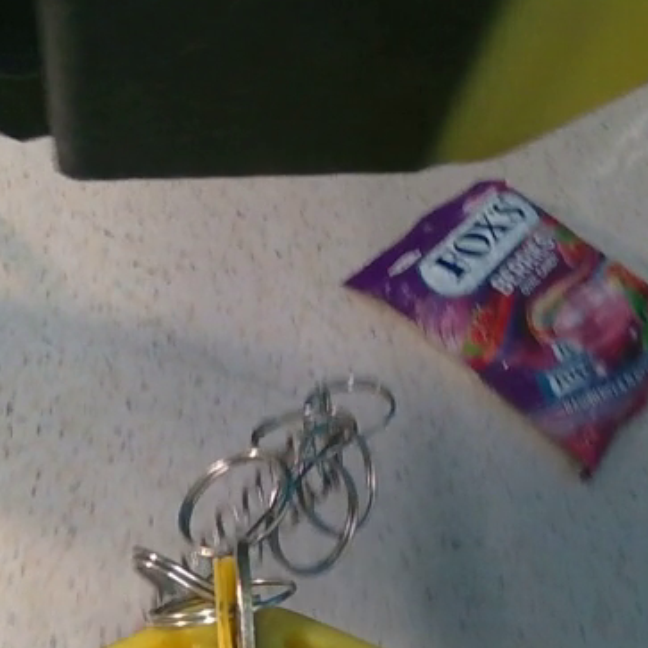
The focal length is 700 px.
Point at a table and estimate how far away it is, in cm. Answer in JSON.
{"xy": [15, 398], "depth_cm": 33.6}
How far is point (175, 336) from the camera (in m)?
0.367
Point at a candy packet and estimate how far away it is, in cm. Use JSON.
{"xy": [525, 316], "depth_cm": 37.0}
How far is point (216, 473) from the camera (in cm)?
32.6
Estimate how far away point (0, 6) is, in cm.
6.7
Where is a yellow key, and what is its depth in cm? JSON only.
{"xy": [231, 598], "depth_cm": 8.1}
